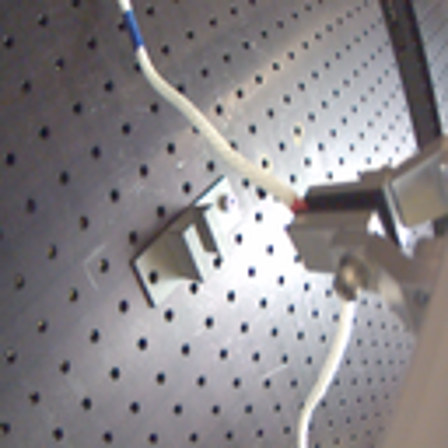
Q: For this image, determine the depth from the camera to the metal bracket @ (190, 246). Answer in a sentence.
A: From the viewpoint of this photo, the metal bracket @ (190, 246) is 0.229 m away.
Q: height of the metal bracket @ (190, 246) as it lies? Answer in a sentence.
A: The metal bracket @ (190, 246) stands 0.029 m high.
